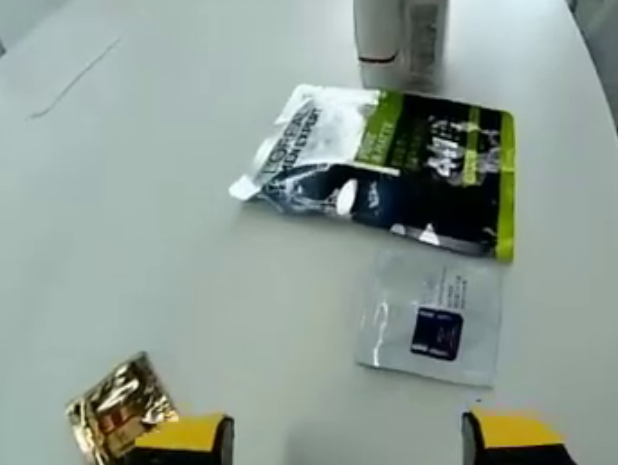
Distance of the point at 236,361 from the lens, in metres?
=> 0.172 metres
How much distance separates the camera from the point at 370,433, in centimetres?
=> 14.5 centimetres
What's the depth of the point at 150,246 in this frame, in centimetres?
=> 21.9 centimetres
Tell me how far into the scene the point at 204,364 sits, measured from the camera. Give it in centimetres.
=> 17.3 centimetres
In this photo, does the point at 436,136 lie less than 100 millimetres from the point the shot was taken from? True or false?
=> false
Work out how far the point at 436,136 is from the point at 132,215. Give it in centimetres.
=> 20.6 centimetres
